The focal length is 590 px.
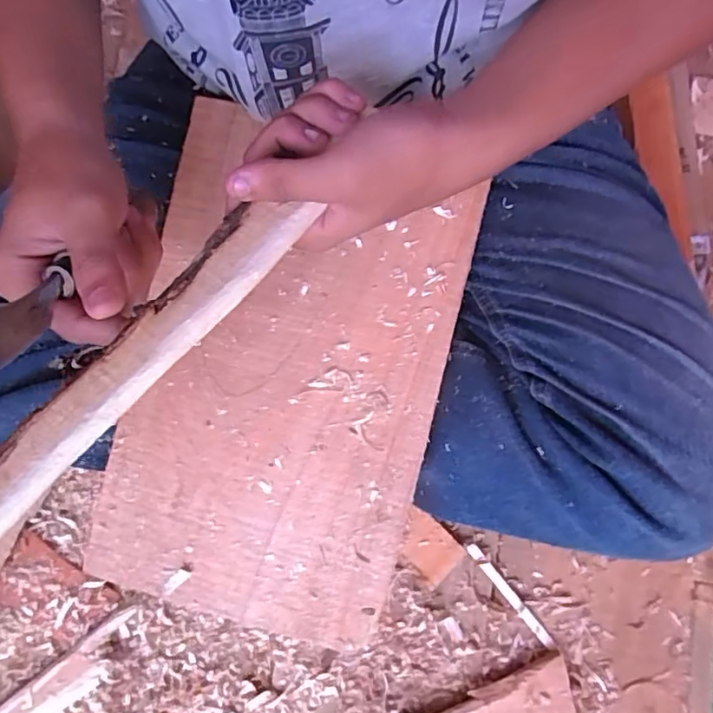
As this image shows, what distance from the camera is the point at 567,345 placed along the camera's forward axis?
1.146 feet

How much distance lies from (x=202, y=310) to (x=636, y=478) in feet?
0.807

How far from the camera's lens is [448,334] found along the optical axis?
37.1 cm

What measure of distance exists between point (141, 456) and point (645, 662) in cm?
46.2

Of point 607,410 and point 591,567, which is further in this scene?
point 591,567

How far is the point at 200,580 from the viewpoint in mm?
387

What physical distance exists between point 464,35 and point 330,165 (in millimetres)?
129

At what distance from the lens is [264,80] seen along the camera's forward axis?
0.323 meters

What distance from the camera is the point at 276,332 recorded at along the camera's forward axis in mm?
379

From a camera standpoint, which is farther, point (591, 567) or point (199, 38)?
point (591, 567)

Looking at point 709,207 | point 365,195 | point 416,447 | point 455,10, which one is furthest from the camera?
point 709,207

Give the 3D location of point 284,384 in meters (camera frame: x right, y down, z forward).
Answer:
(-0.047, 0.018, 0.380)

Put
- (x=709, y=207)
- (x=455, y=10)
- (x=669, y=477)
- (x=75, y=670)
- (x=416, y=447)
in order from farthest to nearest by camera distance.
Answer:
(x=709, y=207)
(x=75, y=670)
(x=416, y=447)
(x=669, y=477)
(x=455, y=10)

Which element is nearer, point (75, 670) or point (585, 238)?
point (585, 238)

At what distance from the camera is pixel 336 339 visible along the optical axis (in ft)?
1.233

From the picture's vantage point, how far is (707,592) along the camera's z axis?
0.541 meters

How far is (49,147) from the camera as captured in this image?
26.1cm

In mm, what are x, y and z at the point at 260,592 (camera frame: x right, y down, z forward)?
(-62, 151, 384)

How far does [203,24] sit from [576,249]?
26.1 cm

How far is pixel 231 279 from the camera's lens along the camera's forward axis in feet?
0.825

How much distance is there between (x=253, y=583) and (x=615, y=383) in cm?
25.3

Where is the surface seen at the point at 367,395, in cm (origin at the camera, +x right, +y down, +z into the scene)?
(0.6, 2.4, 37.4)
